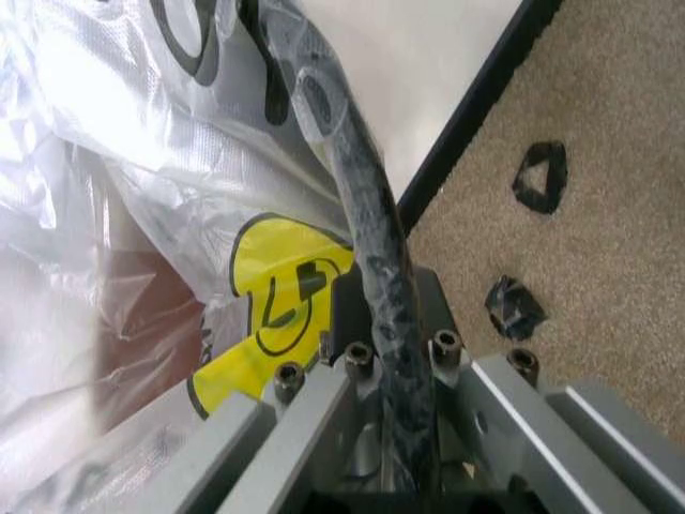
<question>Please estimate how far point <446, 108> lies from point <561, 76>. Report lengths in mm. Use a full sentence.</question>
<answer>The real-world distance between point <446, 108> and point <561, 76> is approximately 131 millimetres.</answer>
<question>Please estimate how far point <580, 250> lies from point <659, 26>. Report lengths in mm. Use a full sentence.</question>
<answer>The real-world distance between point <580, 250> and point <659, 26> is approximately 176 millimetres.</answer>
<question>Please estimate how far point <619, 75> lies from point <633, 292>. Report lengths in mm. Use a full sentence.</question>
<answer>The real-world distance between point <619, 75> and point <633, 292> is approximately 172 millimetres.</answer>
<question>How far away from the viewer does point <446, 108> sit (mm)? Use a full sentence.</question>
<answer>In camera coordinates, point <446, 108> has a depth of 451 millimetres.</answer>
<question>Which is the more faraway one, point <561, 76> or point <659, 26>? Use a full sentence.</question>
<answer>From the camera's viewpoint, the farther of point <561, 76> and point <659, 26> is point <561, 76>.</answer>
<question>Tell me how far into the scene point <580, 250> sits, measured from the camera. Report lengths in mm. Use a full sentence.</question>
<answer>The z-distance from the camera to point <580, 250> is 365 millimetres.</answer>
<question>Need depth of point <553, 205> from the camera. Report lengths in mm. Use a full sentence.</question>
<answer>Point <553, 205> sits 392 millimetres from the camera.</answer>
